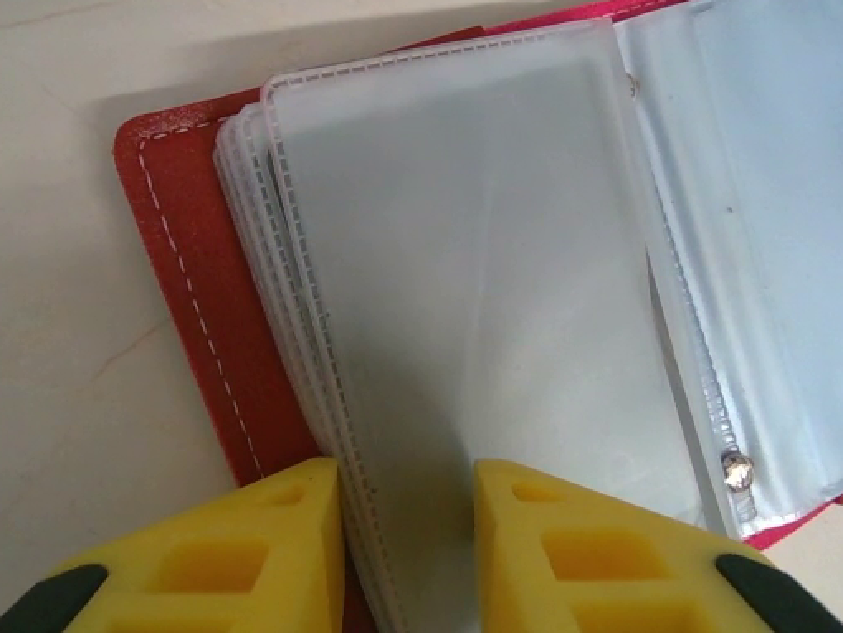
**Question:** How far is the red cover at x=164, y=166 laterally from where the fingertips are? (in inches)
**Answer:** Left: 1.3 in

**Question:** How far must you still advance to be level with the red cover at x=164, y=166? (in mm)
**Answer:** 17 mm

